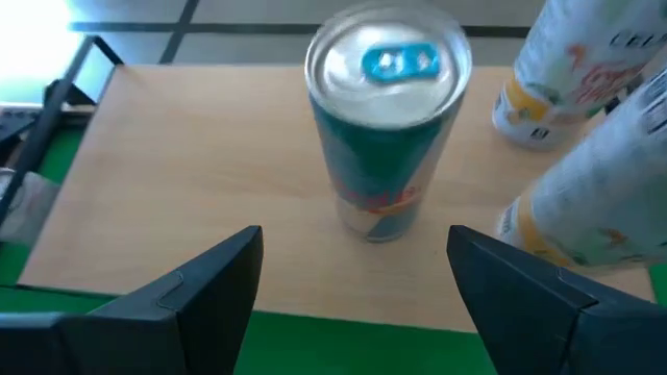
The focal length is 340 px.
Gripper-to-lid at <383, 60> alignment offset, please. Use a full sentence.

To center the lid at <383, 60> on the tool axis, the gripper moves 5 mm to the right and 56 mm up.

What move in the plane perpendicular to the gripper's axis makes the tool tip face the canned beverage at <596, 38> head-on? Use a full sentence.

In the wrist camera view, aligning the jaws with the canned beverage at <596, 38> takes a move of 105 mm to the right and 66 mm up.

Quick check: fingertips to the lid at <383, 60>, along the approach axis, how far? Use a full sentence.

Depth-wise, along the approach, the lid at <383, 60> lies in front of the fingers by 18 mm.

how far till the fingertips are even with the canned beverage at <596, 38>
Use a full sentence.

Along the gripper's pointing direction, the canned beverage at <596, 38> lies ahead of the fingertips by 65 mm.

